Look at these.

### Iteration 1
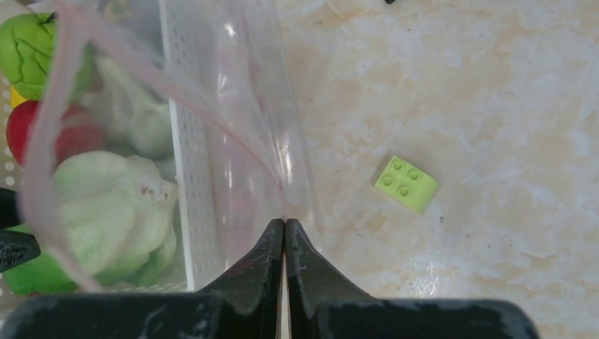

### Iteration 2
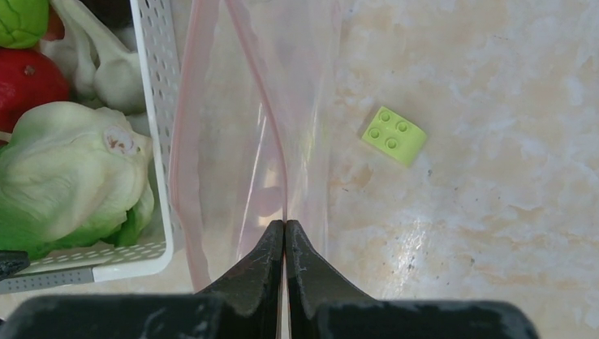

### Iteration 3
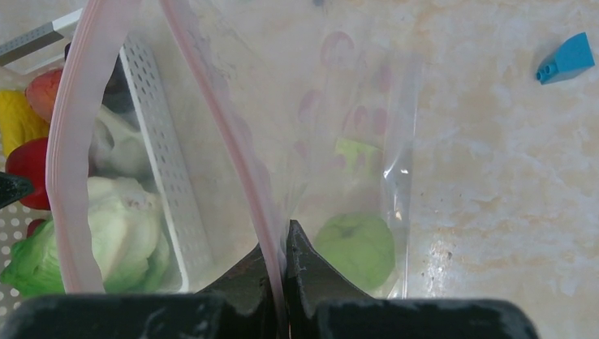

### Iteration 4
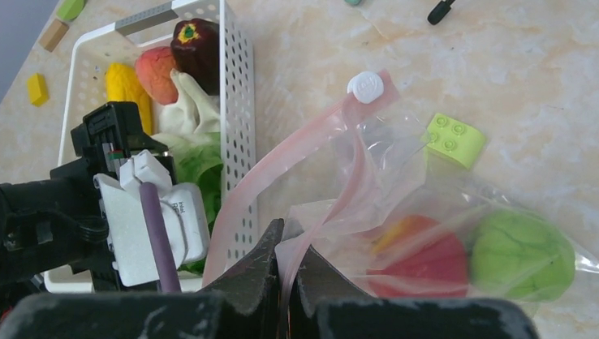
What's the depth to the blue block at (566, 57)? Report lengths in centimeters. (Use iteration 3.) About 31.3 cm.
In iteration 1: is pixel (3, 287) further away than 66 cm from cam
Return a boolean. False
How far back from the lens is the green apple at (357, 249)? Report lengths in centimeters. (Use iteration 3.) About 33.5 cm.
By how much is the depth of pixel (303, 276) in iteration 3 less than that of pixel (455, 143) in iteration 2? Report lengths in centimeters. 21.7 cm.
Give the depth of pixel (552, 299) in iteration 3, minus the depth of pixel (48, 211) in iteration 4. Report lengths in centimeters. 11.7 cm.
